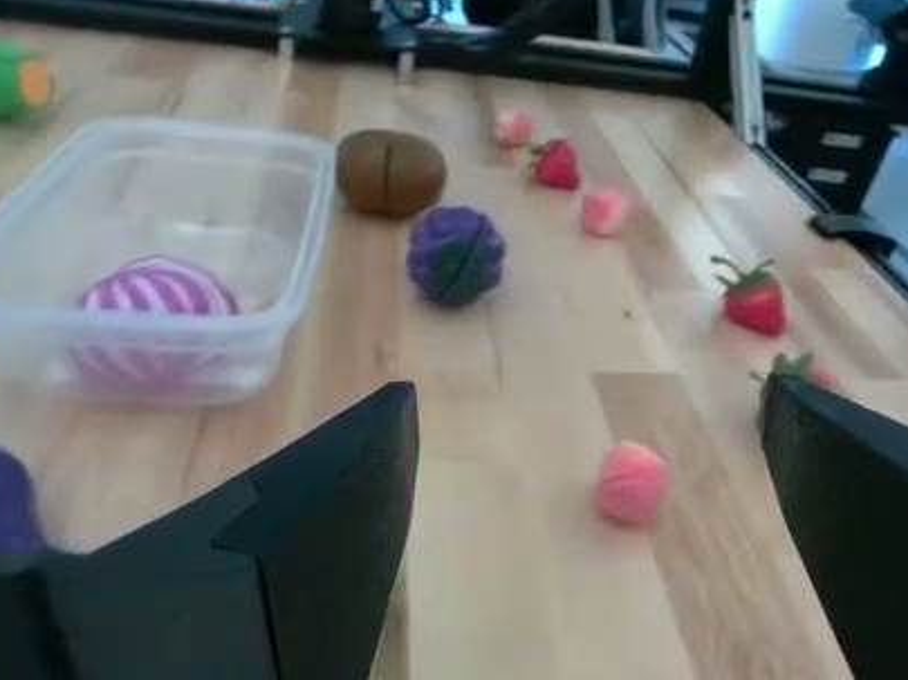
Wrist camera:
Measure the sideways offset of the brown round fruit near column 391, row 173 from the jaws. In cm, please.
Answer:
left: 8.5 centimeters
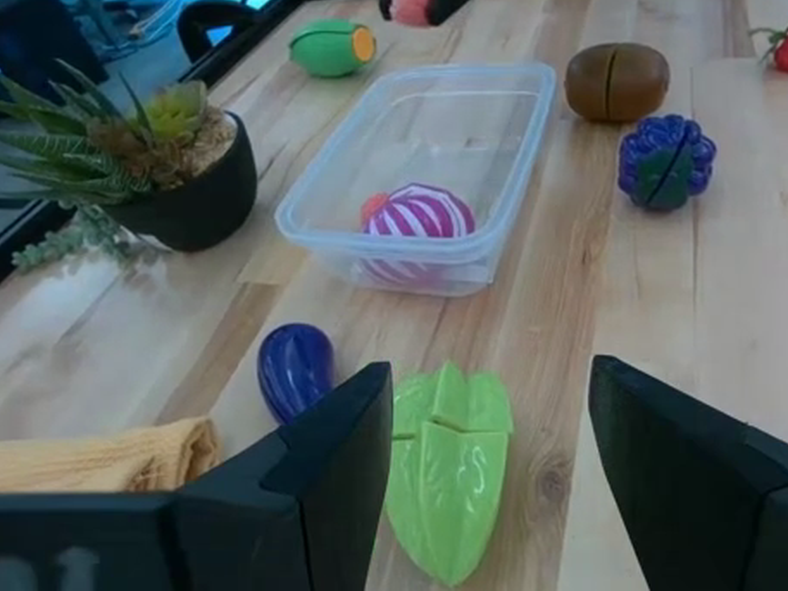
Measure the sideways offset of the tupperware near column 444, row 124 from the jaws. In cm, please.
Answer:
left: 0.6 centimeters
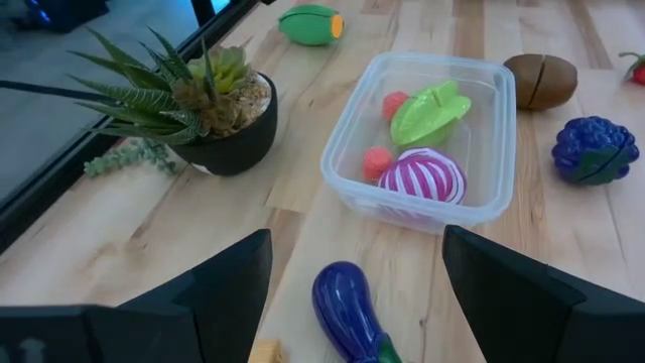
Measure the sideways offset of the green fruit near column 312, row 24 from the jaws. In cm, please.
Answer:
left: 2.8 centimeters
